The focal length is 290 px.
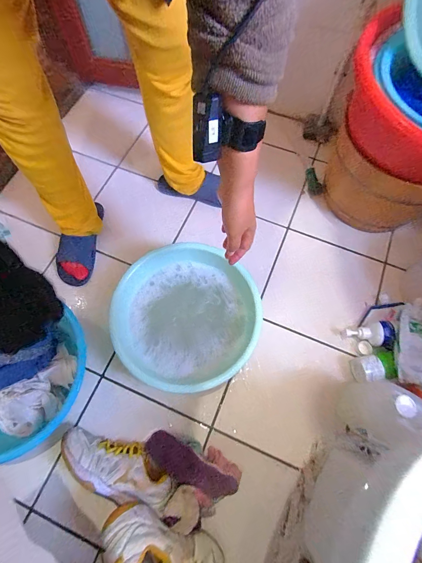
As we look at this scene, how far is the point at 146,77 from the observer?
24.68 inches

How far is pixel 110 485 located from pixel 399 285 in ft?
3.181

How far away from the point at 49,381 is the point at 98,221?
0.454 metres

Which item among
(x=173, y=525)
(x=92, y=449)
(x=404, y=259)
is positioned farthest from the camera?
(x=404, y=259)

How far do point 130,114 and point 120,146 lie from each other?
127 millimetres

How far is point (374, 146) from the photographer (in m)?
0.656

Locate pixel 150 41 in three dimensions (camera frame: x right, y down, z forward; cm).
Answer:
(-11.0, -43.6, 52.6)

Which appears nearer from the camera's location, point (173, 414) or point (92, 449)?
point (92, 449)

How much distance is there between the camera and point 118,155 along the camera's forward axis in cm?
115.8

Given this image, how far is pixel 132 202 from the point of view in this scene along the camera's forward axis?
3.447ft

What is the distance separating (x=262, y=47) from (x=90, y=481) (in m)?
0.756

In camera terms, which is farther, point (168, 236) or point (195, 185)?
point (168, 236)

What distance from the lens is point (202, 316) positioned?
2.542 feet

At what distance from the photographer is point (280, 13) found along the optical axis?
0.282 m

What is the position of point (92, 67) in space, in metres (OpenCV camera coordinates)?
(-0.441, -0.800, 1.082)

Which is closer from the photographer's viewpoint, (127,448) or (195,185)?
(127,448)

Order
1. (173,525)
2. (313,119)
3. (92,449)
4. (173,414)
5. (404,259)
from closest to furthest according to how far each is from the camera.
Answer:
(173,525) → (92,449) → (173,414) → (404,259) → (313,119)

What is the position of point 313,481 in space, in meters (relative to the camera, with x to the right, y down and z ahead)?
(0.237, 0.463, 0.671)

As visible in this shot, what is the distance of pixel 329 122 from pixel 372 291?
611 mm

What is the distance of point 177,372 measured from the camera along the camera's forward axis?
0.707 meters

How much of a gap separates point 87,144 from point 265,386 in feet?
3.543

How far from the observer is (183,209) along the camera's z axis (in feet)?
3.303

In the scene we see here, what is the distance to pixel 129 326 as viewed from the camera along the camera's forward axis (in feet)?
2.419
